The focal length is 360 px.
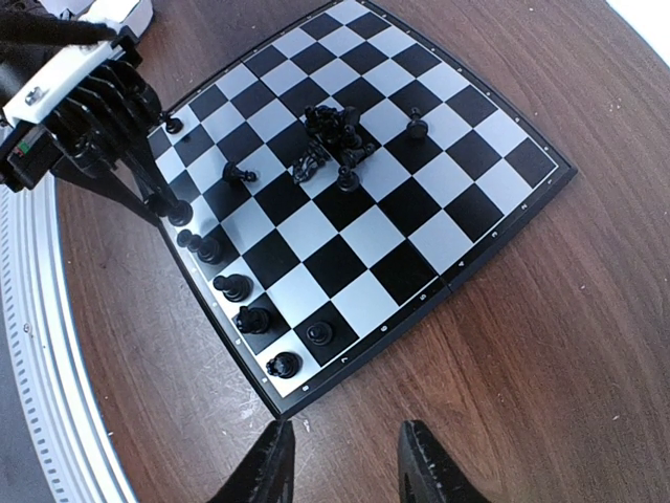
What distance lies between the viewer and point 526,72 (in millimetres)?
269

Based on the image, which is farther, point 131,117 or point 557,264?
point 557,264

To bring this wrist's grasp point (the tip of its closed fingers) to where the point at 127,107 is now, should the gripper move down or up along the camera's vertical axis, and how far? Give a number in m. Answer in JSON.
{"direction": "up", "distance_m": 0.096}

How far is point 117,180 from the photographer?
0.159 metres

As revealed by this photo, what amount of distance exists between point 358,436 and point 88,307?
262 millimetres

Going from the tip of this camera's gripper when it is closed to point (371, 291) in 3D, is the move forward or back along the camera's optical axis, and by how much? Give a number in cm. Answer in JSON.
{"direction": "forward", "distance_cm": 13.3}

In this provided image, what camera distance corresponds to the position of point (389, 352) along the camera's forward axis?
23.0cm

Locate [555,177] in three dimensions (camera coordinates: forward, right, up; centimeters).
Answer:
(22.7, 15.9, 5.2)

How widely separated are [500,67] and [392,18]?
11.0cm

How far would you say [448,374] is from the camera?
0.221 metres

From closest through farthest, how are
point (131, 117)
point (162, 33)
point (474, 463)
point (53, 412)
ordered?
point (131, 117)
point (474, 463)
point (53, 412)
point (162, 33)

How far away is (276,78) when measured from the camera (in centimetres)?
28.0

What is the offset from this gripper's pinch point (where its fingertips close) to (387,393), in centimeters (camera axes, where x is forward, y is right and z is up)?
(13.1, 3.0, -4.2)

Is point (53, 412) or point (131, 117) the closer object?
point (131, 117)

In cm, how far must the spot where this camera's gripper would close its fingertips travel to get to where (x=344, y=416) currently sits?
14.4

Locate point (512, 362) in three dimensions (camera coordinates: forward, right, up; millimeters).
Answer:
(216, 118, -78)

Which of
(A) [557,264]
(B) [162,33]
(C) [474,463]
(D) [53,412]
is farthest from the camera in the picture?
(B) [162,33]

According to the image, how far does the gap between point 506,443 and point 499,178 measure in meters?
0.187

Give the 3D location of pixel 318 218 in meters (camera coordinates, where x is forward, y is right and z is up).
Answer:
(0.242, -0.015, 0.021)

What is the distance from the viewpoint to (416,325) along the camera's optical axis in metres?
0.232

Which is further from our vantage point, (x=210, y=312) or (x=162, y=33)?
(x=162, y=33)

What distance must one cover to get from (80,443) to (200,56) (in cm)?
41.3

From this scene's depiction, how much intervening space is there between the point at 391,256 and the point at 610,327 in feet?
0.590

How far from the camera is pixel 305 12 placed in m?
0.320

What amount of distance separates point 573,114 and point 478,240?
6.44 inches

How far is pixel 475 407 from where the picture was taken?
0.697ft

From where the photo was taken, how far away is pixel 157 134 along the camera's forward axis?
28.4 cm
